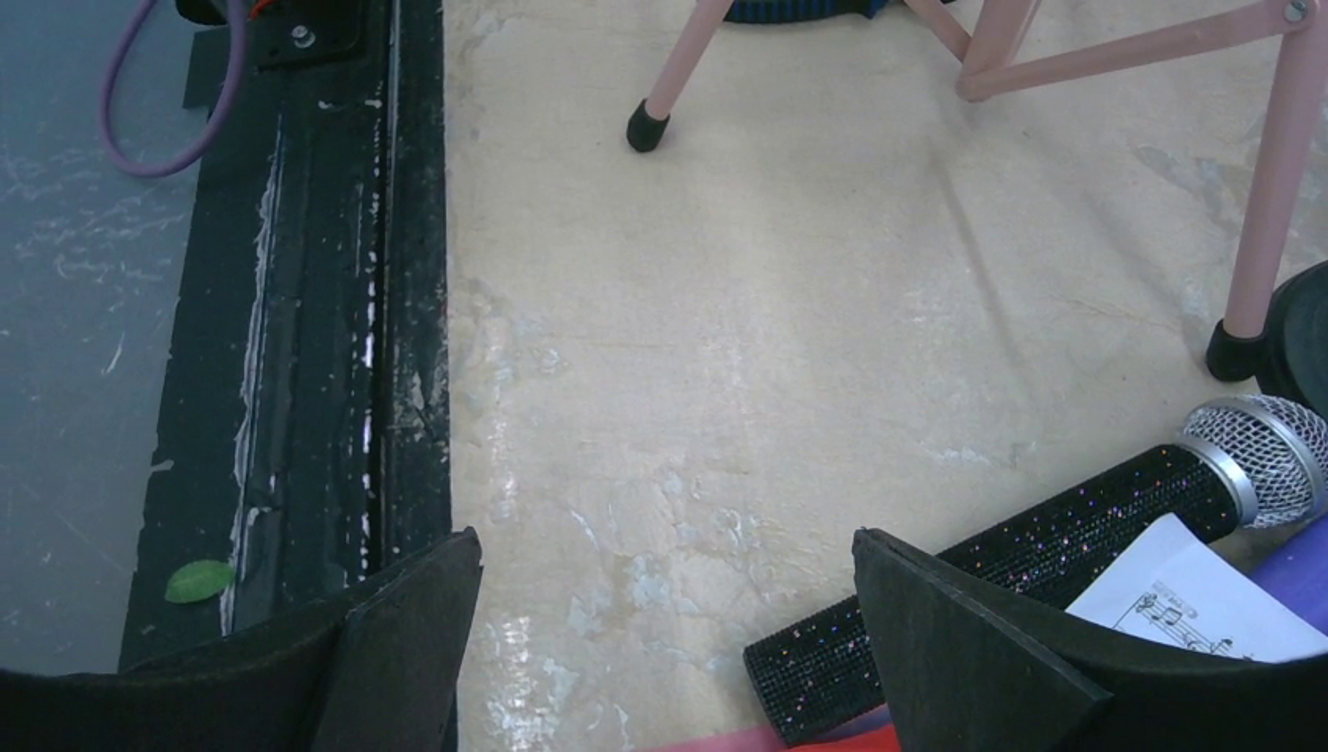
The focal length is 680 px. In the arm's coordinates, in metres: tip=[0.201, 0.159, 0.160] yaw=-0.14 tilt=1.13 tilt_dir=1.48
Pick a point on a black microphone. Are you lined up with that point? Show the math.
Black microphone: at (1233, 477)
Where the gripper would land if lowered vertically: (707, 607)
Error right in the image ~ 0.193 m
Error up in the image ~ 0.036 m
Image right, in the arm's axes = (cos(yaw), sin(yaw)) = (cos(-0.14), sin(-0.14)) = (0.990, -0.140)
Image up, in the arm's axes = (-sin(yaw), cos(yaw)) = (0.140, 0.990)
Move = error right * image right + error up * image up = 0.193 * (0.990, -0.140) + 0.036 * (0.140, 0.990) = (0.196, 0.009) m
Goal = tip + move = (0.201, 0.159) + (0.196, 0.009) = (0.397, 0.168) m
Length of the move = sqrt(0.196**2 + 0.009**2) = 0.196 m
Lined up (within 0.02 m)? 0.196 >= 0.02, so no
